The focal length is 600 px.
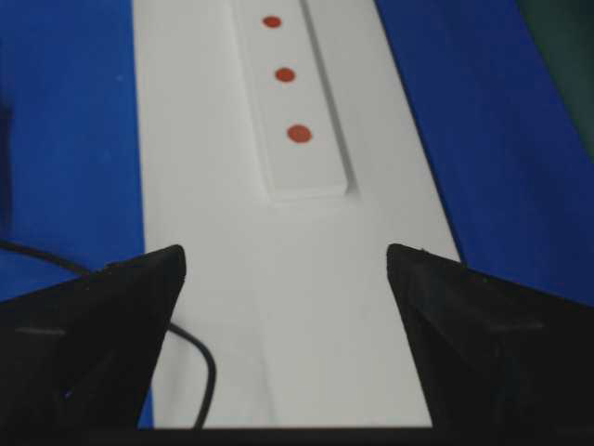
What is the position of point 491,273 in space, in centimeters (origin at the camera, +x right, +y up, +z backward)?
(14.3, -3.0, -43.5)

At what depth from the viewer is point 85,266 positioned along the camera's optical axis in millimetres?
410

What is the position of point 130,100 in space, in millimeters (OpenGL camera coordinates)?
(-131, 105, -487)

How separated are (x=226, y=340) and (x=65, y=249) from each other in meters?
0.130

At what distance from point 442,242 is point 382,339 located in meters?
0.090

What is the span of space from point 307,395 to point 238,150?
19.7 cm

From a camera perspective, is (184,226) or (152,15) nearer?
(184,226)

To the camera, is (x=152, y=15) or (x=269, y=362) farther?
(x=152, y=15)

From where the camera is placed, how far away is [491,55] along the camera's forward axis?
548 mm

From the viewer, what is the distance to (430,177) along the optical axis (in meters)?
0.470

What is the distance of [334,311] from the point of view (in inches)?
16.03

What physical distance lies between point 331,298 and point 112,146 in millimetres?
205

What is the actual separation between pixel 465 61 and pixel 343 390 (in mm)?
323

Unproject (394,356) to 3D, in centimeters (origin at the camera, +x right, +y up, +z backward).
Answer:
(6.6, -8.1, -39.4)

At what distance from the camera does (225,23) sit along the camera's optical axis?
0.538 m

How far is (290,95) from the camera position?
0.486m

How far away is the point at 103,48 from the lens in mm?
512

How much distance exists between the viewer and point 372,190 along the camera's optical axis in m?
0.459

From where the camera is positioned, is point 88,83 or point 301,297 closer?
point 301,297

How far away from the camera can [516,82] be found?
1.751 ft

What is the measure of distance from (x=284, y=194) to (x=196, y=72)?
0.477 ft
